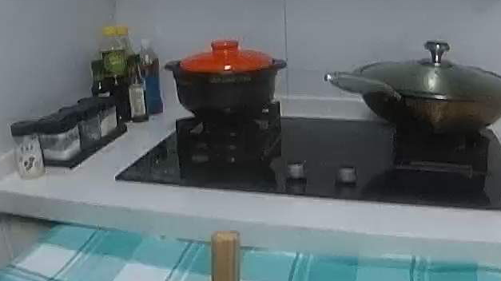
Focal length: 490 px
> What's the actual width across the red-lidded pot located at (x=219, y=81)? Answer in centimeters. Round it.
20 centimeters.
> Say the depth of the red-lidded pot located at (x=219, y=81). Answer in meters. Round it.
0.93 meters.
